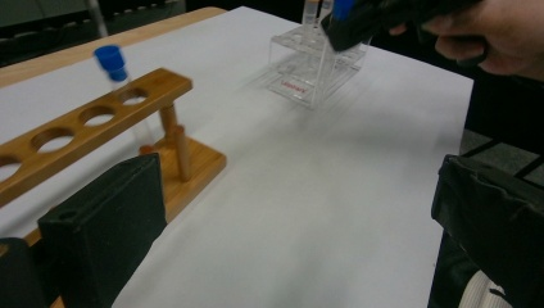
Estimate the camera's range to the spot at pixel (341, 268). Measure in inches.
8.4 in
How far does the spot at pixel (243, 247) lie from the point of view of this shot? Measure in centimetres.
21.9 cm
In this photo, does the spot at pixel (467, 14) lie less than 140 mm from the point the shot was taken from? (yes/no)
No
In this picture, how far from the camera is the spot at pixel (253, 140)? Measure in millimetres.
312 mm
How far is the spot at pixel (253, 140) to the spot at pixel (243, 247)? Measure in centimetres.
12.8 cm
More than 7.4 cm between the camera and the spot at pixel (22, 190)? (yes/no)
Yes
